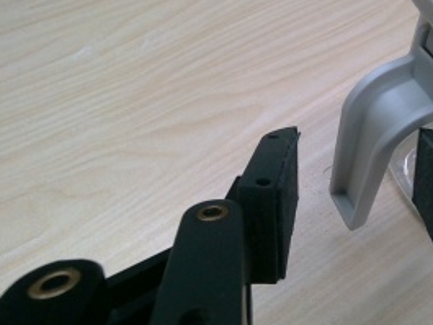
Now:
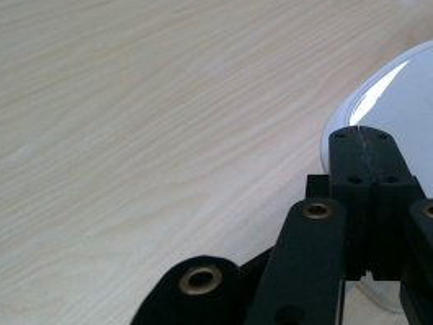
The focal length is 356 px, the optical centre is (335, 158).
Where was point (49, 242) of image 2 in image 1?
[102, 137]
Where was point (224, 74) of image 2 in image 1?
out of view
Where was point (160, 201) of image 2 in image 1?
[214, 109]
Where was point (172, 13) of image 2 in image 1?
out of view
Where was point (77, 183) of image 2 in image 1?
[132, 85]
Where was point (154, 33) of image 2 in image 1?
out of view
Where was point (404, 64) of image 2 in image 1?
out of view
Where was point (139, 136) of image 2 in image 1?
[197, 46]
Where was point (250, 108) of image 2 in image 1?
[314, 28]
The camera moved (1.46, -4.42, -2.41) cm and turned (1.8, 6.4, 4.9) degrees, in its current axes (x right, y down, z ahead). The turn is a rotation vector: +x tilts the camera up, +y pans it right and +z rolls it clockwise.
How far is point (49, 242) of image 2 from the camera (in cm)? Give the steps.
In image 1: (102, 137)
Lens distortion: small
Without the rotation = (102, 137) rotated by (-1.8, -6.4, -4.9) degrees = (40, 170)
Parallax in y = 170 - 242 = -72 px
Pixels from centre = 170 - 158 = 12 px
Depth = (focal length × move down - pixels from centre × move ahead) / parallax = (356 × (-4.42) - 12 × (-2.41)) / (-72) = (-1573.52 - (-28.92)) / (-72) = -1544.6 / (-72) = 21.5 cm
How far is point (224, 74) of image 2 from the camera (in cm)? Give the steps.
In image 1: out of view, so can't triangulate
Depth ≈ 29.8 cm
